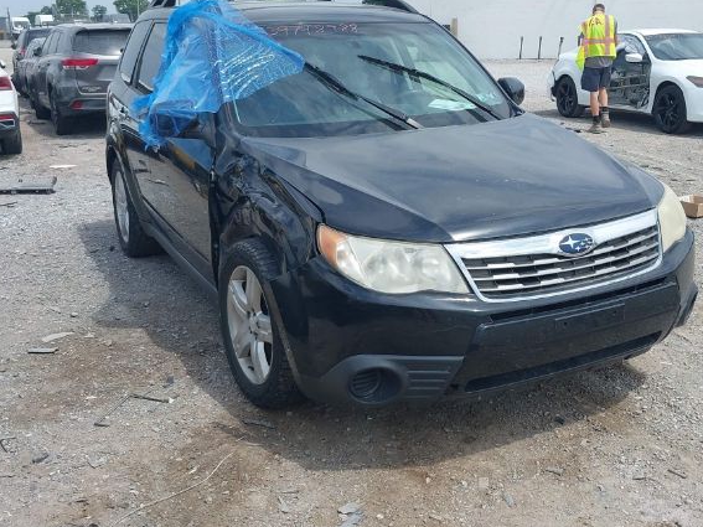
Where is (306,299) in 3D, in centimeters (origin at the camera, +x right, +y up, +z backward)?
(-17, -14, -329)

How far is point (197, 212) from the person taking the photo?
14.8 feet

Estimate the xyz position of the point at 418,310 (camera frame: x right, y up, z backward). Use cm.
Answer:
(25, -17, -311)

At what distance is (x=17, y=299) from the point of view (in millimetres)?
5759

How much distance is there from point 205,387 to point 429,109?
185 centimetres

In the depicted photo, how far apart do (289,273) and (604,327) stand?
4.16ft

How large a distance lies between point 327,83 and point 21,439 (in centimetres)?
222

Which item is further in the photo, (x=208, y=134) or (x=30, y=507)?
(x=208, y=134)

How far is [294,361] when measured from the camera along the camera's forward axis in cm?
343

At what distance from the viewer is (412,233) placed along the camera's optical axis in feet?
10.4

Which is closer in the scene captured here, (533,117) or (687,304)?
(687,304)

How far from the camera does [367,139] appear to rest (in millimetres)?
4055

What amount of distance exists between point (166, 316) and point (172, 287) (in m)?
0.58

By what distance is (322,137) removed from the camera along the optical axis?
13.4 ft

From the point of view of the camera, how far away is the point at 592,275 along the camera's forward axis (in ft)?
10.8

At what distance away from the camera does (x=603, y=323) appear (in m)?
3.30

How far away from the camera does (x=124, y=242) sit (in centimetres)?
665

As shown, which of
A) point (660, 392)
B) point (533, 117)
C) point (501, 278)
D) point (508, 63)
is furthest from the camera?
point (508, 63)

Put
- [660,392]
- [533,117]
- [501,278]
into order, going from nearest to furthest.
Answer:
[501,278]
[660,392]
[533,117]

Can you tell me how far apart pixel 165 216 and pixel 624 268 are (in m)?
2.97

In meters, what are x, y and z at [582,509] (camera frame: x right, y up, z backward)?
(0.87, -0.92, -3.17)

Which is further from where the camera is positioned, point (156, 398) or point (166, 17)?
point (166, 17)

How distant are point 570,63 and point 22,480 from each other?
12.0 meters
